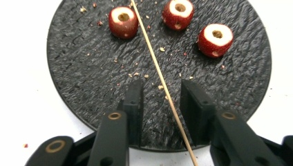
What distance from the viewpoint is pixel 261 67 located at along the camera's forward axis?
0.450 feet

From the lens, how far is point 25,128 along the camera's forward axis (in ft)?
0.419

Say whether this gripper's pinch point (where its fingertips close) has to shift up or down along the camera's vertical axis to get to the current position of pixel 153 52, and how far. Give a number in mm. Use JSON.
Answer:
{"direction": "up", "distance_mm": 38}

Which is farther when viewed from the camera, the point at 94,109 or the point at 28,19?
the point at 28,19

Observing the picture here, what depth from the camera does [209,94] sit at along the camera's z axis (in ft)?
0.439

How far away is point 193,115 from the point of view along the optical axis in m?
0.080

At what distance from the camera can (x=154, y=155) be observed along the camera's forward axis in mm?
127

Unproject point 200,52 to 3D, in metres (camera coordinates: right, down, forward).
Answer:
(0.055, -0.031, 0.152)

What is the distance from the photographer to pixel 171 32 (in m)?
0.159

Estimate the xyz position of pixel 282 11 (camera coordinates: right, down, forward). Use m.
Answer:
(0.173, -0.091, 0.191)

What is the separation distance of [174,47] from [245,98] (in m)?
0.079

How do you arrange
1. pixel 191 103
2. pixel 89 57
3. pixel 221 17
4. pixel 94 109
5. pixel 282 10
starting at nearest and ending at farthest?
pixel 191 103, pixel 94 109, pixel 89 57, pixel 221 17, pixel 282 10

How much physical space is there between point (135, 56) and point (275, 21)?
18.2 cm

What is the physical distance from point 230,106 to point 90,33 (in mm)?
145

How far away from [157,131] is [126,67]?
2.50 inches

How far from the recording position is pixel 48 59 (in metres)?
0.125

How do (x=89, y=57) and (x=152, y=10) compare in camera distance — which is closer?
(x=89, y=57)

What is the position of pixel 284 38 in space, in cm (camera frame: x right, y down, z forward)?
(16.3, -5.3, 17.6)

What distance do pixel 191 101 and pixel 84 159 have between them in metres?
0.059

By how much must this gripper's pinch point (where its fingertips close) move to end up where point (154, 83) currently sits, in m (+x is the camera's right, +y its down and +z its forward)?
(-0.002, -0.007, 0.023)

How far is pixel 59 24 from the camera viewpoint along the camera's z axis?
0.456 feet

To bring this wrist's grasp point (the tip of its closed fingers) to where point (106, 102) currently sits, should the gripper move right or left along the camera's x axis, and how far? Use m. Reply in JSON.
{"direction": "left", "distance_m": 0.042}

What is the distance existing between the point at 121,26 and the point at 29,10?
0.386ft

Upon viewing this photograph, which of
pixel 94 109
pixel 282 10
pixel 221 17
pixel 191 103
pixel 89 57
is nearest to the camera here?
pixel 191 103

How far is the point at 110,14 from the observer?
0.140 meters

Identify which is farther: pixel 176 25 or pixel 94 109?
pixel 176 25

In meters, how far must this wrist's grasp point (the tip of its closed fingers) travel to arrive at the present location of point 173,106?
0.023
